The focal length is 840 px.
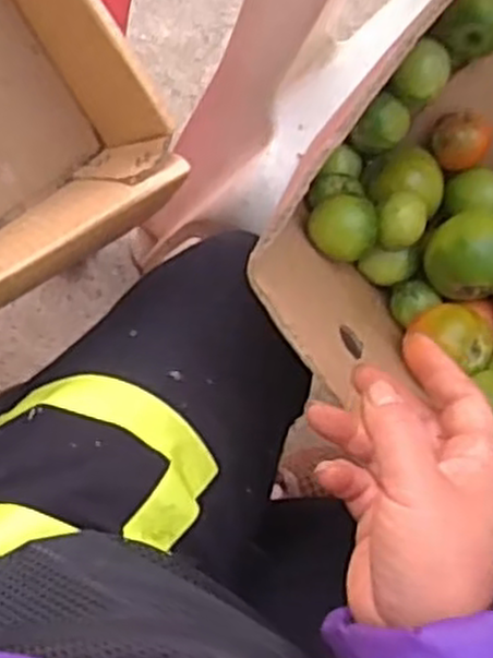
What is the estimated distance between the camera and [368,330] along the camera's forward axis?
533mm

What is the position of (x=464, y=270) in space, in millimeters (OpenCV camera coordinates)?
(132, -35, 534)

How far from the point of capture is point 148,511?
0.454 m

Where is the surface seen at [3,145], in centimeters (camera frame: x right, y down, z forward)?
(-16.4, -12.3, 57.0)

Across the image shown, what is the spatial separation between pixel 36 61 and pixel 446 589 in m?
0.424

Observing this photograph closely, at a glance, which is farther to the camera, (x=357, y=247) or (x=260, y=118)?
(x=260, y=118)

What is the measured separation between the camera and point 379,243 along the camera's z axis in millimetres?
549

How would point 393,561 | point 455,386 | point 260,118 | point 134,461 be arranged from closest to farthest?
point 393,561
point 455,386
point 134,461
point 260,118

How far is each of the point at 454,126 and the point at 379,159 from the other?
51mm

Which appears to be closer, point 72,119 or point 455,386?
point 455,386

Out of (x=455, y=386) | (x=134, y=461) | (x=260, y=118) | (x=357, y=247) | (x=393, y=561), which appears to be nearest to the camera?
(x=393, y=561)

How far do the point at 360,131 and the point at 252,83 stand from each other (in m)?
0.091

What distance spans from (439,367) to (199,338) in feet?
0.537

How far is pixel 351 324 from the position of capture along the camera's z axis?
521 millimetres

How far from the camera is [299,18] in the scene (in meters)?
0.535

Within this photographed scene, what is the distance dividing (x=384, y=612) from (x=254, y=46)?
0.390m

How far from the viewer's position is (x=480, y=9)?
1.756ft

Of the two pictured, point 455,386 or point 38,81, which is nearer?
point 455,386

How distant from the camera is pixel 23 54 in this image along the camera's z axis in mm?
560

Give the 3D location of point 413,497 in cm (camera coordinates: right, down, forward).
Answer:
(6.7, 6.8, 34.0)

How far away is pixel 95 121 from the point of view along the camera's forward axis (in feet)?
1.892

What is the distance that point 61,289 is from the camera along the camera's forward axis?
39.40 inches

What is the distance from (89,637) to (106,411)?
0.168 meters
